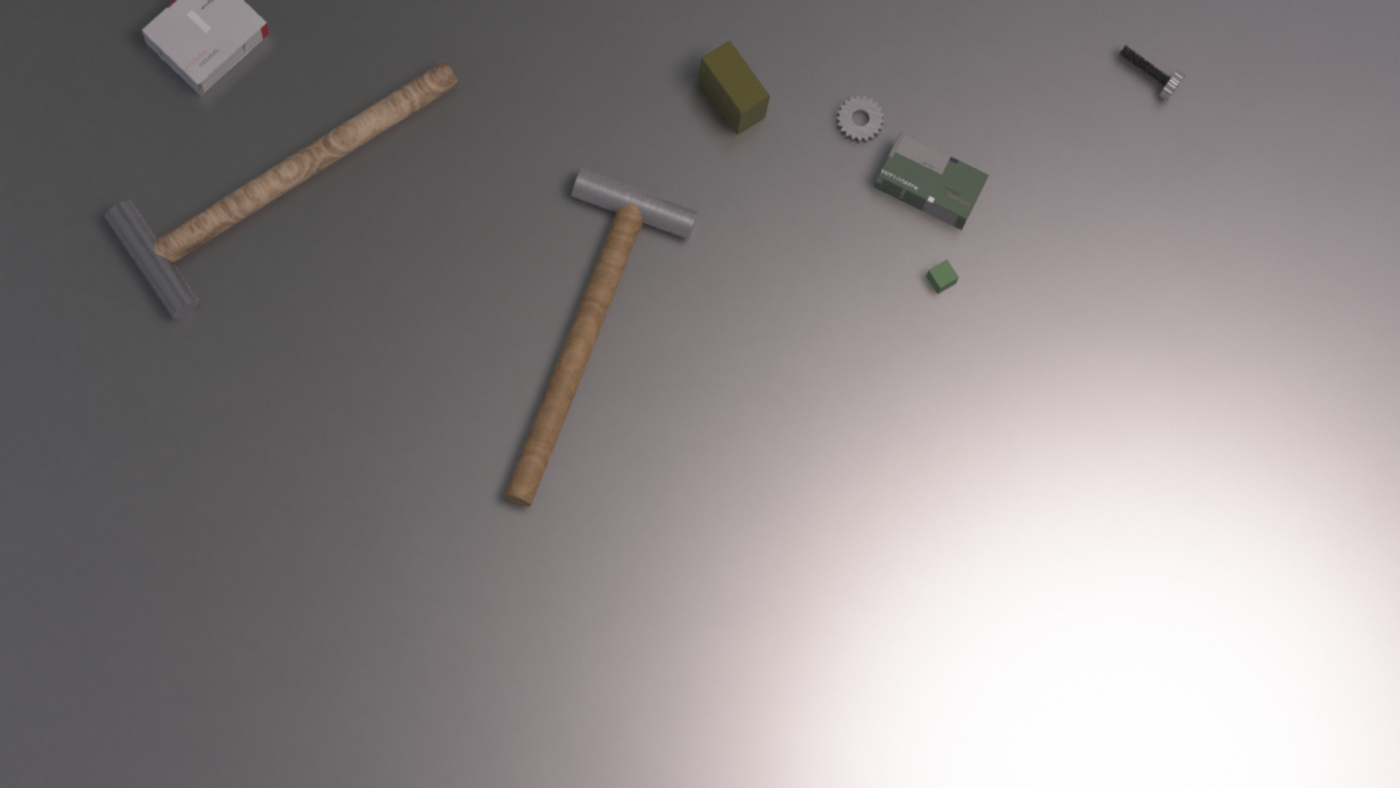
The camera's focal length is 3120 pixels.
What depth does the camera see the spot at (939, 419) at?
273 cm.

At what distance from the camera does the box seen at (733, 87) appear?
Depth: 274 cm.

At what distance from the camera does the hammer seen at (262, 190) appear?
273 cm or so.

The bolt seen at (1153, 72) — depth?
The bolt seen at (1153, 72) sits about 281 cm away.

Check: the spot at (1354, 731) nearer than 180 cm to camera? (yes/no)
No

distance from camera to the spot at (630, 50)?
Somewhere near 281 cm.

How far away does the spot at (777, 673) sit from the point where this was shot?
It's 267 cm away.

